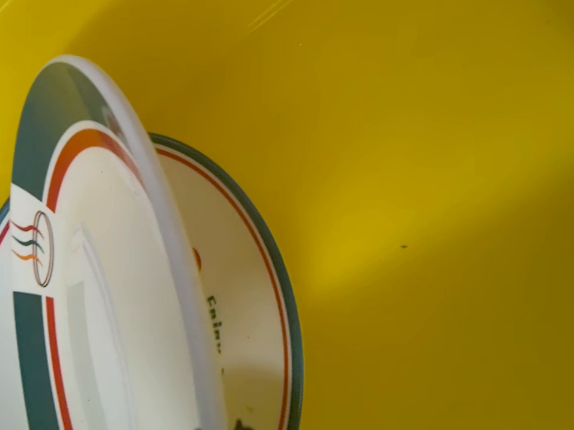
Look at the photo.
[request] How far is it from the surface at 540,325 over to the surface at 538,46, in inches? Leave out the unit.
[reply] 3.8
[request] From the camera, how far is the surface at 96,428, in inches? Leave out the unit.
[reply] 6.8
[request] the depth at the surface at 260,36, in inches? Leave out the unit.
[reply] 7.7
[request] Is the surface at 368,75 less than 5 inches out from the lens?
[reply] No.
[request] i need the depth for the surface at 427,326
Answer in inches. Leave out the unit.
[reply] 6.7
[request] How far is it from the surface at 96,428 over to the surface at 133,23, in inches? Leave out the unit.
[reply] 6.6
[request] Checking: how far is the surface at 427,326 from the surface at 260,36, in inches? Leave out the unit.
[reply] 5.6
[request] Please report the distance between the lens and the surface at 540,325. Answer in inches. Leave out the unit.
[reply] 6.4
